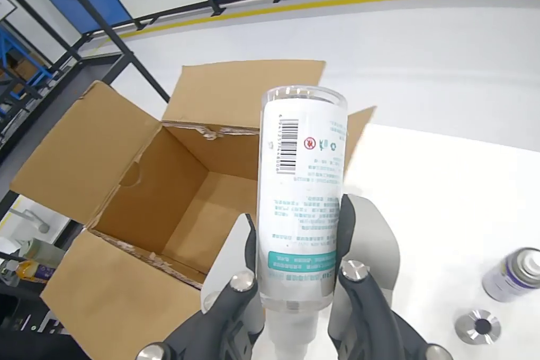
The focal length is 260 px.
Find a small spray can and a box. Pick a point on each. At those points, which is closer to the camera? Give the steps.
Small spray can: pixel (527, 269), depth ~ 25.5 cm
Box: pixel (159, 193), depth ~ 50.7 cm
Comparison: 25.5 < 50.7
Closer: small spray can
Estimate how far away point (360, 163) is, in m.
0.493
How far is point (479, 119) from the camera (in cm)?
117.4
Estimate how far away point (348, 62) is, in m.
1.625
